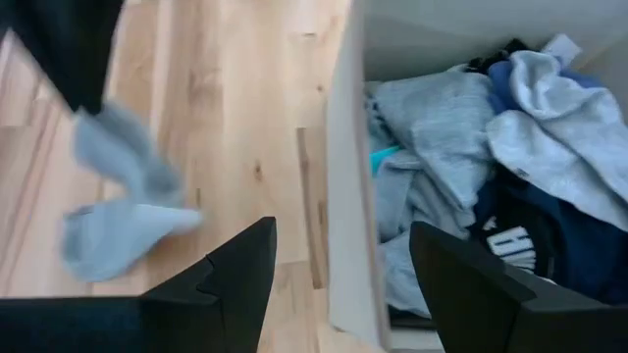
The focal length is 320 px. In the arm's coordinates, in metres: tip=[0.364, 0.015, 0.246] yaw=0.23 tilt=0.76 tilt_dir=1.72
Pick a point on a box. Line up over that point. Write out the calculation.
Box: at (410, 37)
Where the gripper would land: (305, 286)
Offset right in the picture ≈ 0.099 m
Offset up in the picture ≈ 0.237 m
Picture right, in the arm's axes = (cos(yaw), sin(yaw)) = (cos(0.23), sin(0.23)) = (0.974, 0.228)
Picture up, in the arm's axes = (-sin(yaw), cos(yaw)) = (-0.228, 0.974)
Move = offset right × picture right + offset up × picture up = 0.099 × (0.974, 0.228) + 0.237 × (-0.228, 0.974) = (0.042, 0.253) m
New position = tip + move = (0.364, 0.015) + (0.042, 0.253) = (0.406, 0.268) m
Length of the move = √(0.042² + 0.253²) = 0.256 m
Lined up already (within 0.02 m)? 0.256 ≥ 0.02, so no
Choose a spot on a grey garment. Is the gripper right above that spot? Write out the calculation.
Grey garment: at (559, 143)
Where the gripper would land: (305, 286)
Offset right in the picture ≈ 0.199 m
Offset up in the picture ≈ 0.101 m
Picture right, in the arm's axes = (cos(yaw), sin(yaw)) = (cos(0.23), sin(0.23)) = (0.974, 0.228)
Picture up, in the arm's axes = (-sin(yaw), cos(yaw)) = (-0.228, 0.974)
Move = offset right × picture right + offset up × picture up = 0.199 × (0.974, 0.228) + 0.101 × (-0.228, 0.974) = (0.171, 0.144) m
New position = tip + move = (0.364, 0.015) + (0.171, 0.144) = (0.535, 0.159) m
Length of the move = √(0.171² + 0.144²) = 0.224 m
Lined up (within 0.02 m)? 0.224 ≥ 0.02, so no
